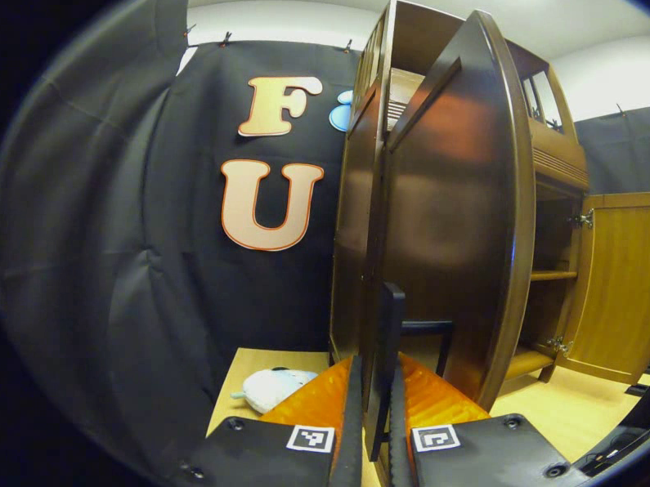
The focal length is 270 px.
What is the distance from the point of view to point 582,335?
35.6cm

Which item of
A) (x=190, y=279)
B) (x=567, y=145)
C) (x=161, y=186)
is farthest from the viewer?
(x=190, y=279)

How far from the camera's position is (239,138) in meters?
0.787

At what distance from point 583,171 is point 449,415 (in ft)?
2.387

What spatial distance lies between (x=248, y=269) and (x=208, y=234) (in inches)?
7.60

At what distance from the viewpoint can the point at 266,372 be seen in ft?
1.525

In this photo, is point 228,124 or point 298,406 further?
point 228,124

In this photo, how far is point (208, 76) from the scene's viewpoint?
752 millimetres

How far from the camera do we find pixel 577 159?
38.4 centimetres

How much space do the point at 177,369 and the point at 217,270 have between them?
0.454 metres

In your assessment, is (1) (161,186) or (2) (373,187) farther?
(1) (161,186)

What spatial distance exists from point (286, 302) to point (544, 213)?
859 millimetres

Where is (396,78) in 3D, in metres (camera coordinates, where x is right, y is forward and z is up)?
(0.108, 0.352, 0.321)

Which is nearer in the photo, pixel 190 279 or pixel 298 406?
pixel 298 406

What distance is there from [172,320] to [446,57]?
0.998 metres

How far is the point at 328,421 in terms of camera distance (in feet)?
0.237

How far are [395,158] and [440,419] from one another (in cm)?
30.2

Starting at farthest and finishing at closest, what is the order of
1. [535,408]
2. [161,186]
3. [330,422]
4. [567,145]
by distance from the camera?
[161,186], [567,145], [535,408], [330,422]

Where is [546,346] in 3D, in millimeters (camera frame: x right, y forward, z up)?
(584, 468, -336)

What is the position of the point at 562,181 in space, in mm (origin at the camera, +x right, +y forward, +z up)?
(517, 386, 159)

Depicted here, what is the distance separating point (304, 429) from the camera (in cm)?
6.5

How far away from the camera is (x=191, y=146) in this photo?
0.799 metres

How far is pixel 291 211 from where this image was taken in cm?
79.1
